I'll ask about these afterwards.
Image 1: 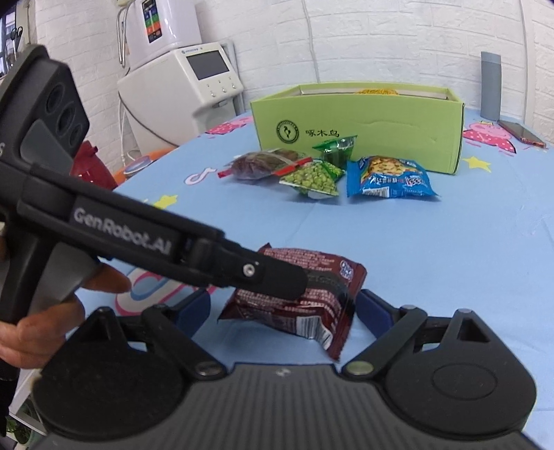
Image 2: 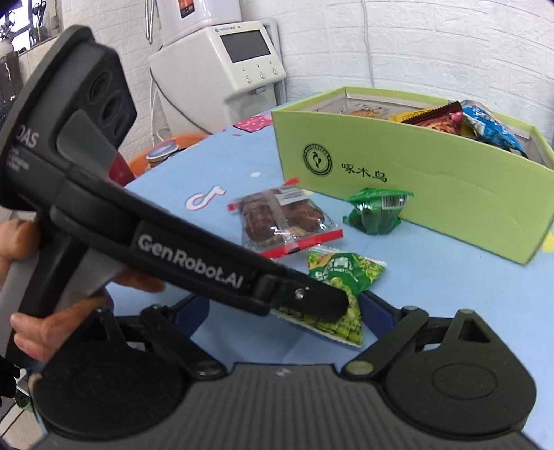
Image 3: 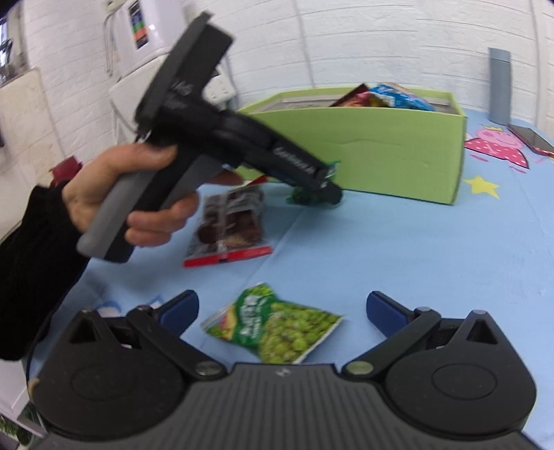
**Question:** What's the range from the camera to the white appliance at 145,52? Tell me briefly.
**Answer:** Maybe 58.2 cm.

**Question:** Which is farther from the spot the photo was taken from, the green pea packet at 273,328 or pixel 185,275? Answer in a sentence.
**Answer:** Pixel 185,275 is the farther one.

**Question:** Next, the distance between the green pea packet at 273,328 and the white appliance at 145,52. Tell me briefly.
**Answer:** Close to 88.6 cm.

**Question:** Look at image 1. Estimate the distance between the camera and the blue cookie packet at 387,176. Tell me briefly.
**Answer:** Depth: 23.3 cm.

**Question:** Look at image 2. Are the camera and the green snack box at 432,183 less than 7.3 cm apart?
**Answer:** No

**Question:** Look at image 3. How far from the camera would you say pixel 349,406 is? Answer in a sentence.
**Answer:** Pixel 349,406 sits about 4.3 cm away.

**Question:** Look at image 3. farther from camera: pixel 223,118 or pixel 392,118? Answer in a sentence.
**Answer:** It's pixel 392,118.

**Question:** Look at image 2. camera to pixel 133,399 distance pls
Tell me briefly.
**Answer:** Estimated at 4.0 cm.

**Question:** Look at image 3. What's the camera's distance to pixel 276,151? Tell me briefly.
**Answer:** Maybe 15.5 cm.

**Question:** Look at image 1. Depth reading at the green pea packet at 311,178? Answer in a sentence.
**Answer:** I'd say 25.1 cm.

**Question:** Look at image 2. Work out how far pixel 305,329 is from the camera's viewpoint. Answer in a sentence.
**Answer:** The camera is 15.9 cm from pixel 305,329.

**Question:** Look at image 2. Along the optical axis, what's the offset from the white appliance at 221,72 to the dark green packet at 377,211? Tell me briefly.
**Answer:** Just about -38.5 cm.

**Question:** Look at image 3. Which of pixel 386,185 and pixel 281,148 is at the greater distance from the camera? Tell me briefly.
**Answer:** Pixel 386,185, I'd say.

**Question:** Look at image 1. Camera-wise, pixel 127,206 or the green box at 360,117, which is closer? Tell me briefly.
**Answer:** Pixel 127,206, by the look of it.

